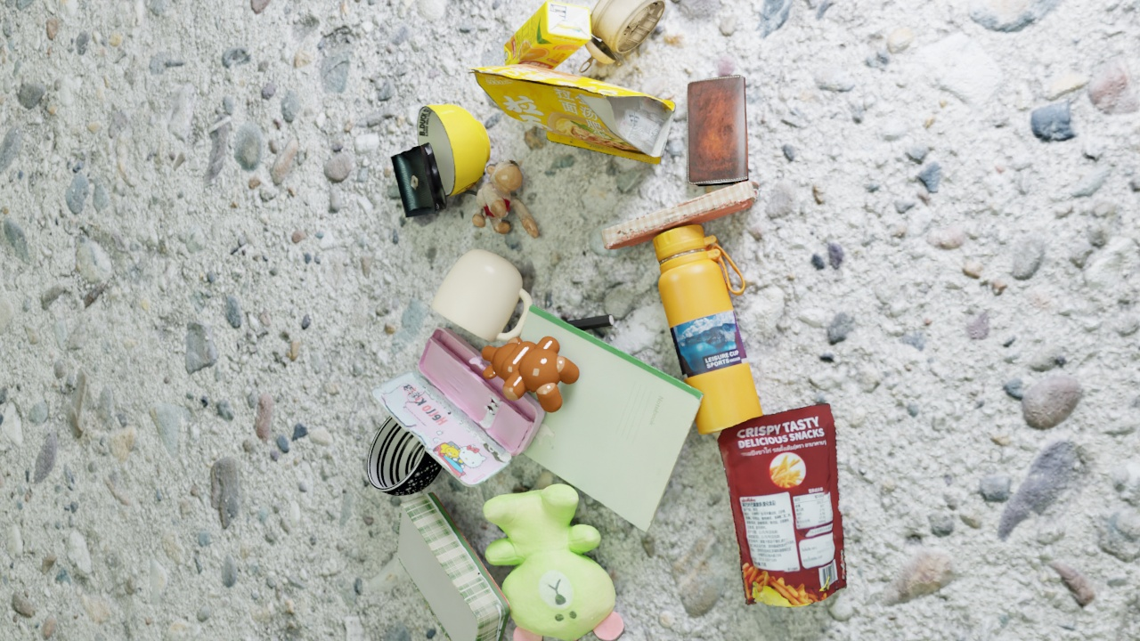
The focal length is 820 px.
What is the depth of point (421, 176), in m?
1.067
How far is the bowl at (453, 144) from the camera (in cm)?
105.9
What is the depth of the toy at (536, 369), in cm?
98.3
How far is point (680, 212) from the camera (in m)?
0.927
